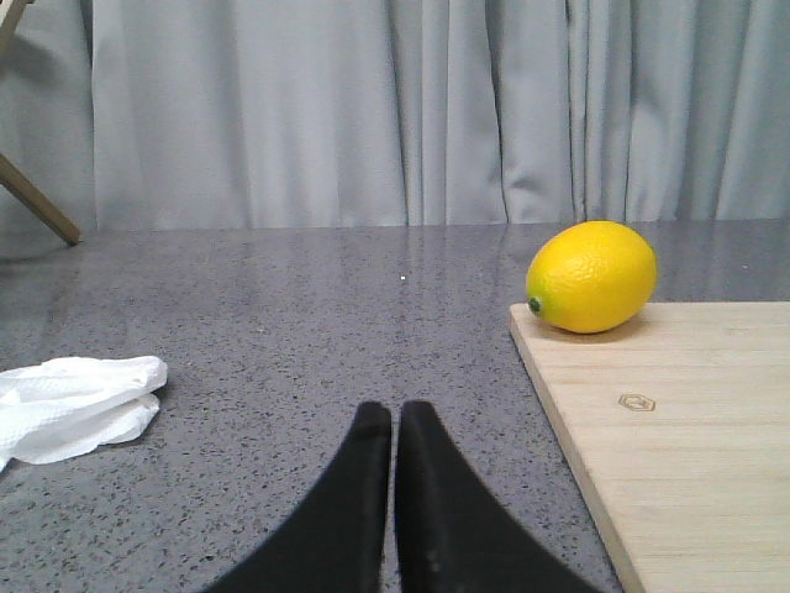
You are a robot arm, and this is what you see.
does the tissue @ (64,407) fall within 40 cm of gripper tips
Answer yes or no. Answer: Yes.
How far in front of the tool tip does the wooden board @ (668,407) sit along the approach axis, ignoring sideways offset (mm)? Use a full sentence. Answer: To be level with the wooden board @ (668,407), the gripper must still advance 157 mm.
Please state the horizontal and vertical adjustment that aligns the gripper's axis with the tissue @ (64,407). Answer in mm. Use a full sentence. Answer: It's 163 mm to the left and 100 mm down in the gripper's frame.
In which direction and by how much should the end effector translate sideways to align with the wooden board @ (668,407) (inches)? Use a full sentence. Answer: The horizontal offset in the image from the tool tip to the wooden board @ (668,407) is 5.3 in to the right.
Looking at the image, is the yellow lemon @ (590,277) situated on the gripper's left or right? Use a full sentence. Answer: In the photo, the yellow lemon @ (590,277) is found to the right of the gripper.
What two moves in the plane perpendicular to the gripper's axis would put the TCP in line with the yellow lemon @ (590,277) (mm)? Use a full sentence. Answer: It's 115 mm to the right and 54 mm down in the gripper's frame.
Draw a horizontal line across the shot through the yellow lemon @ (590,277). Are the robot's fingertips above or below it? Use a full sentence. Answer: The robot's fingertips appear below the yellow lemon @ (590,277) in the shot.
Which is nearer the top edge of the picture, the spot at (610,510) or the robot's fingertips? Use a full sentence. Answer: The robot's fingertips are closer to the top edge than the spot at (610,510).
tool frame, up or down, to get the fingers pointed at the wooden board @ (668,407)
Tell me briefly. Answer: Move the gripper down.
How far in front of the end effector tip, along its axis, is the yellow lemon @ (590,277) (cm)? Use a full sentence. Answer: Only counting the approach direction, the yellow lemon @ (590,277) is forward of the fingertip plane by 22.8 cm.
